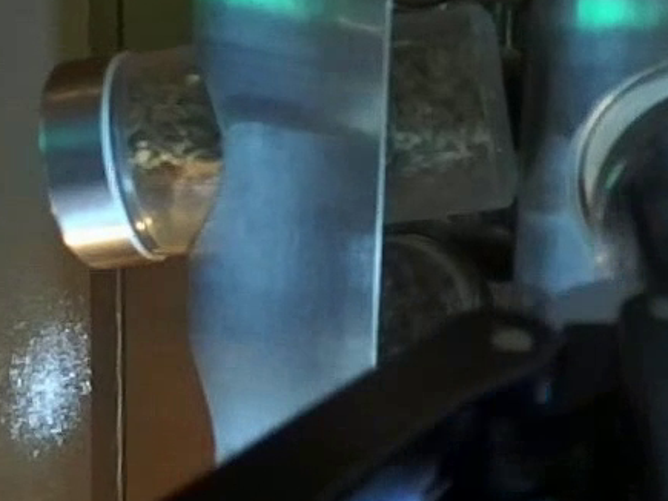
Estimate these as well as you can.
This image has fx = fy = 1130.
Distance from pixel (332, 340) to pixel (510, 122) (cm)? 5.7 cm
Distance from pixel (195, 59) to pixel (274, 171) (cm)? 3.1 cm
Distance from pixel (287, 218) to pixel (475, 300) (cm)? 8.5 cm
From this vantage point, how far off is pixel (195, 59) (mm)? 226 mm
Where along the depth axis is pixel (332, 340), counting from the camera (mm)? 213 mm
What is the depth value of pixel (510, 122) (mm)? 227 mm
